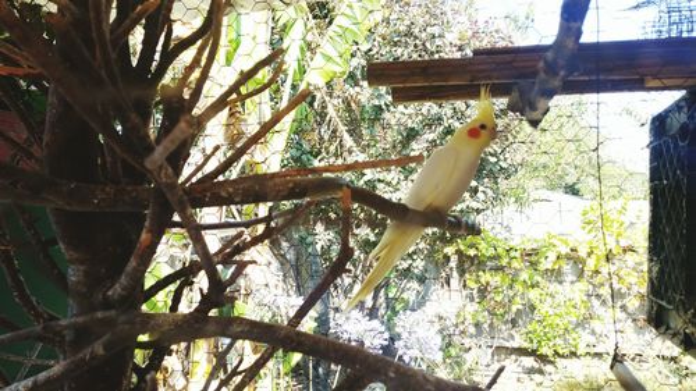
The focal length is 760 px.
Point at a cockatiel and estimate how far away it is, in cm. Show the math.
Pixel: (435, 189)
Edges: (348, 309), (490, 103)
Apparent span = √((490 - 348)² + (309 - 103)²) = 250 px
Physical span ≈ 30.0 cm
Distance from the camera = focal length × physical span / apparent span = 760 × 30.0 / 250 = 91.2 cm
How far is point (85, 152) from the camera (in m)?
0.494
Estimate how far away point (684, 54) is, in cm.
78.1
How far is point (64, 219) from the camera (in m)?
0.489
